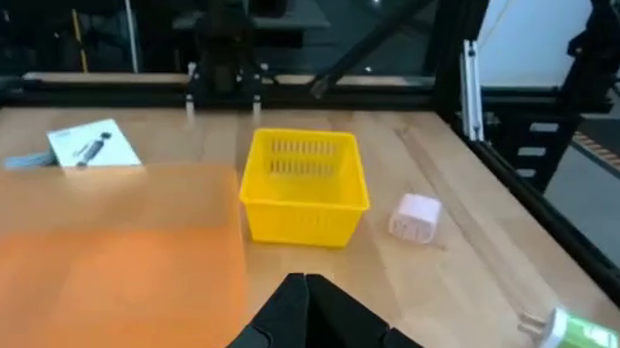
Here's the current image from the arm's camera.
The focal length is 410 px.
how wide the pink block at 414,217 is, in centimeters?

4.1 cm

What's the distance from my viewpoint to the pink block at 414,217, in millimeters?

394 mm

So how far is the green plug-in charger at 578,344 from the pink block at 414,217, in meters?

0.161 m

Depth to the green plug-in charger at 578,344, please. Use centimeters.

27.6 cm

